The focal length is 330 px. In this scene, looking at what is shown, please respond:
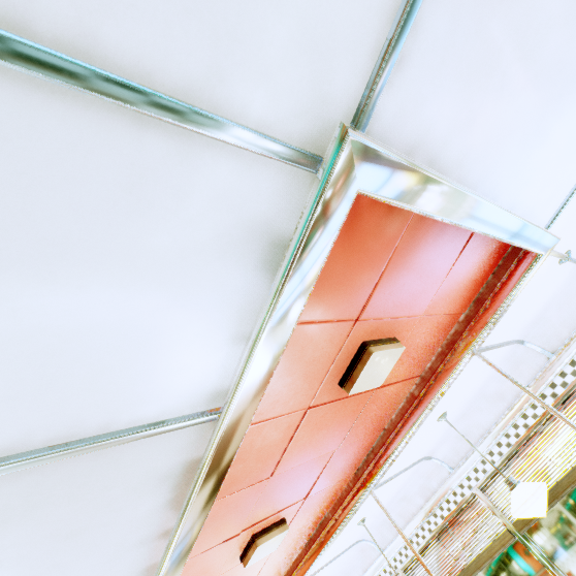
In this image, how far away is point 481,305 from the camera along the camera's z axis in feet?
8.18

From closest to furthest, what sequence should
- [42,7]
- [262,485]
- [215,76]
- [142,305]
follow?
[42,7] < [215,76] < [142,305] < [262,485]

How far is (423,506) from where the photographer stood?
471cm

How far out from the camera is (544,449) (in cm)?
371

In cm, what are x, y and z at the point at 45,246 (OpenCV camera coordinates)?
(-50, -9, 69)

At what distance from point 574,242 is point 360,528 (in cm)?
452

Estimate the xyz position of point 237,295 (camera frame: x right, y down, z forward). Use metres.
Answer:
(-0.16, 0.02, 1.04)

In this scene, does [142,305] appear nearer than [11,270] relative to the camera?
No

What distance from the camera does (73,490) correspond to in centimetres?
114

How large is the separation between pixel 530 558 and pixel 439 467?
1223mm

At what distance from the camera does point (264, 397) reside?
5.53 ft

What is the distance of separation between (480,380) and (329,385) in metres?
2.65

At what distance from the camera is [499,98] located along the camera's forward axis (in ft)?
3.90

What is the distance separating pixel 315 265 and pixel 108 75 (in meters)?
0.67

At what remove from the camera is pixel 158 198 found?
2.46ft

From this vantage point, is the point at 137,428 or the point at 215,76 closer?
the point at 215,76

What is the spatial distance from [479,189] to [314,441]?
1.89 meters

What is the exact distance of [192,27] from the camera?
1.99 ft

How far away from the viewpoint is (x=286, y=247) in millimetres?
1040

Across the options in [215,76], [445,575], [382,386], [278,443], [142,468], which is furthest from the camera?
[445,575]

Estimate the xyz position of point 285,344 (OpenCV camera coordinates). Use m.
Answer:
(-0.01, 0.19, 1.16)

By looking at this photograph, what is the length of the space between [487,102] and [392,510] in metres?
5.56
